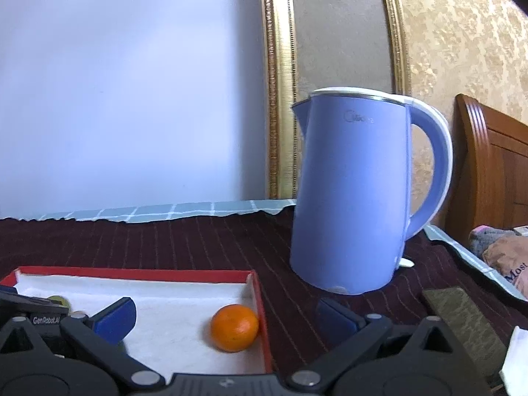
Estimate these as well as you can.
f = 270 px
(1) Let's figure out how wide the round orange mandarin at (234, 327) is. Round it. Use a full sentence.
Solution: The round orange mandarin at (234, 327) is roughly 4 centimeters across.
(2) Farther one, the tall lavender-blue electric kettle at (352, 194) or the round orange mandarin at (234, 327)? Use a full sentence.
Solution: Comparing how far the tall lavender-blue electric kettle at (352, 194) and the round orange mandarin at (234, 327) are from the camera, the farther is the tall lavender-blue electric kettle.
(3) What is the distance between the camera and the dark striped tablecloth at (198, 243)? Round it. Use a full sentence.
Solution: From the look of it, the dark striped tablecloth at (198, 243) is 43 centimeters from the camera.
